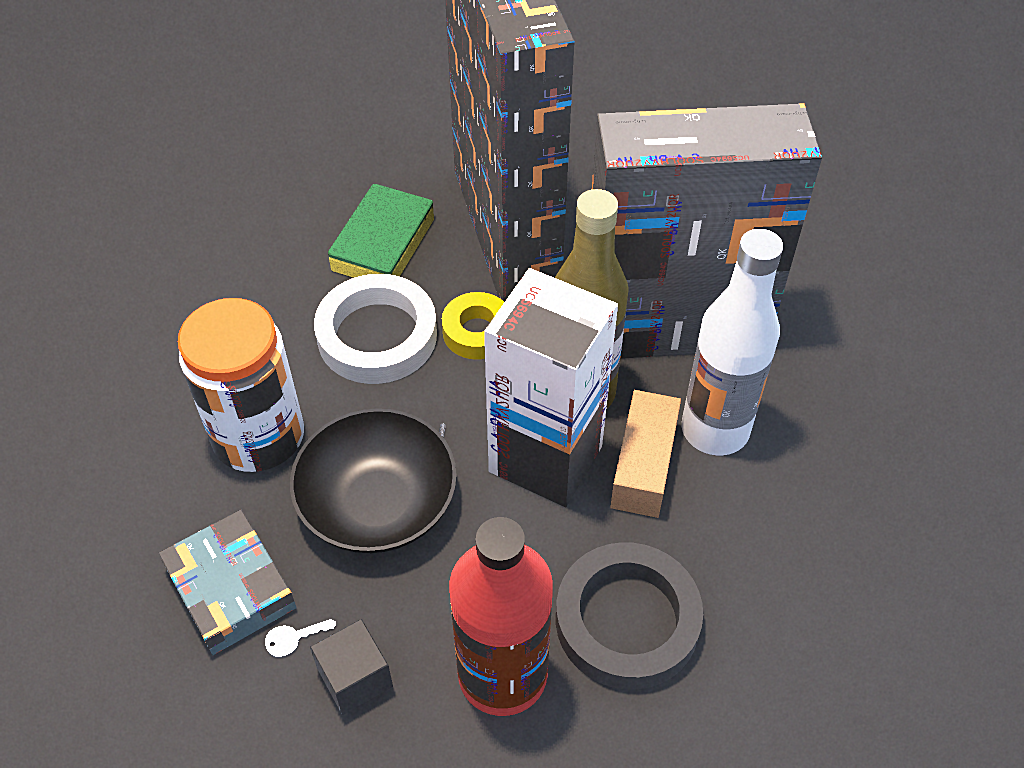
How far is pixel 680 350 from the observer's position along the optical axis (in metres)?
1.05

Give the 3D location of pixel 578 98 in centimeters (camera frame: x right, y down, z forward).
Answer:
(7.2, -31.0, 126.7)

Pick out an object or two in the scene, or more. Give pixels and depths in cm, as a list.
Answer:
- bowl [373,480]: 97.7 cm
- block [352,666]: 84.0 cm

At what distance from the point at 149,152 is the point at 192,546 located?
0.50 metres

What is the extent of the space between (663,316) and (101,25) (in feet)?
2.54

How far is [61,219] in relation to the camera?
1160 millimetres

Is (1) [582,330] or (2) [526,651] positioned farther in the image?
(1) [582,330]

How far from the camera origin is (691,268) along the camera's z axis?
0.96 m

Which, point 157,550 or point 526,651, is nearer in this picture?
point 526,651

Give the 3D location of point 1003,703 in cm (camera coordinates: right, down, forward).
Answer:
(36.6, 23.8, 86.7)

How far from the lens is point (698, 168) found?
0.87m

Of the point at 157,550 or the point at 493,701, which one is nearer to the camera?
the point at 493,701

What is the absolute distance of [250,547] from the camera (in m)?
0.91

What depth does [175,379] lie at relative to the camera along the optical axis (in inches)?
41.09

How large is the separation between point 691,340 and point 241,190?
1.589ft

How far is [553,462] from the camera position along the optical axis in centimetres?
92.0

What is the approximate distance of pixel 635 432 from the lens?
0.96 metres

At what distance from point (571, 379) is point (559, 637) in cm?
21.0
